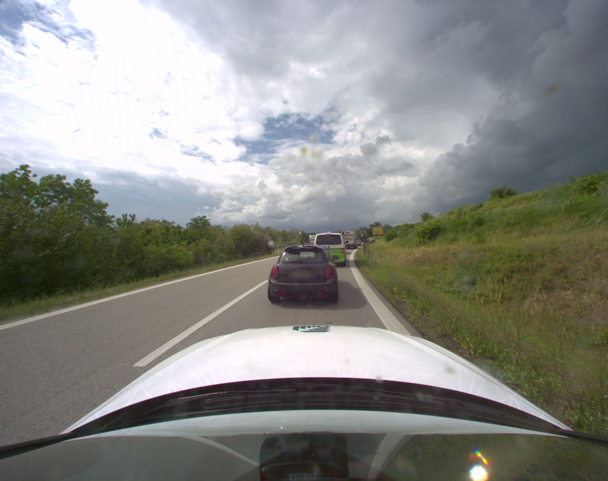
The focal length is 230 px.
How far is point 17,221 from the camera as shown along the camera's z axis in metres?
9.05

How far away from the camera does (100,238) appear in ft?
38.0

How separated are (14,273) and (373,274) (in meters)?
13.8

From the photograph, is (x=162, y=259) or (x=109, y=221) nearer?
(x=162, y=259)

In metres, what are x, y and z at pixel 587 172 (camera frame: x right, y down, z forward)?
(19.88, -4.70, 16.19)

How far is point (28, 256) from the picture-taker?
9157 millimetres

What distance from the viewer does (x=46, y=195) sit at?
15.6 metres

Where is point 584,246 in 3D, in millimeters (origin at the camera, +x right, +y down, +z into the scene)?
(7523, 202, 6185)

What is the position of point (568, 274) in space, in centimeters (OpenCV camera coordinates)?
(653, 88, 572)

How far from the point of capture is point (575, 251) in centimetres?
624

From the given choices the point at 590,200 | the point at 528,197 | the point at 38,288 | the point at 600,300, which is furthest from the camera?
the point at 528,197

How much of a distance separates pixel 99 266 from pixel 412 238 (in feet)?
91.5

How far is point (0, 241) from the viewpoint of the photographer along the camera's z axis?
8.30m

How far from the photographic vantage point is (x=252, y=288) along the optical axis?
24.2 ft

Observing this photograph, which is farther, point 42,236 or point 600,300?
point 42,236

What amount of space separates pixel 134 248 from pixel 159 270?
2399 mm

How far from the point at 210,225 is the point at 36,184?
58460 millimetres

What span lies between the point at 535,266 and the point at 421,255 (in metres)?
6.86

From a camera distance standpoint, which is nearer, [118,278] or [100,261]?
[100,261]

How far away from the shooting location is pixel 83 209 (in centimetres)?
1581

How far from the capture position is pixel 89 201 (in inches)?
701

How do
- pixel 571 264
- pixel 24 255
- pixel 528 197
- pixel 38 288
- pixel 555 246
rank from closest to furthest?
1. pixel 571 264
2. pixel 555 246
3. pixel 24 255
4. pixel 38 288
5. pixel 528 197

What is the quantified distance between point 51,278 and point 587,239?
19449mm
